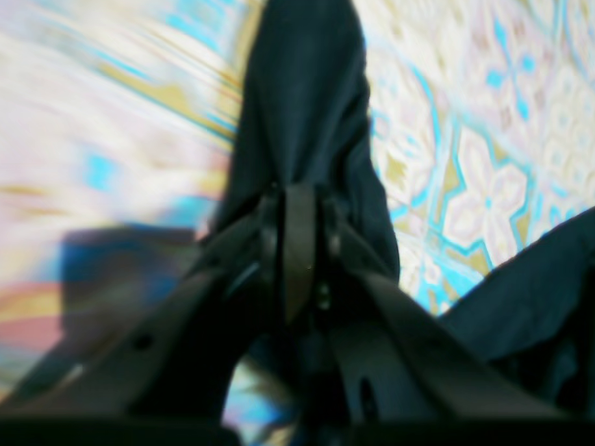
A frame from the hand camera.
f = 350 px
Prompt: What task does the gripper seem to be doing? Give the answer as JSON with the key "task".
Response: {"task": "handling a piece of dark cloth"}

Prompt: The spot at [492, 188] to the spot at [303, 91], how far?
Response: about 17.2 cm

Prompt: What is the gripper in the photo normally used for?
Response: grasping and holding things

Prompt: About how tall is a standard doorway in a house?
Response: A standard doorway is about 2 metres tall.

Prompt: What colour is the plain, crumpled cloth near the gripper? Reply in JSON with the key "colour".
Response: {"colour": "black"}

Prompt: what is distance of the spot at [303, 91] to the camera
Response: about 15.3 cm

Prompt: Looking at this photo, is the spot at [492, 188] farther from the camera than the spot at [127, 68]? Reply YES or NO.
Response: YES

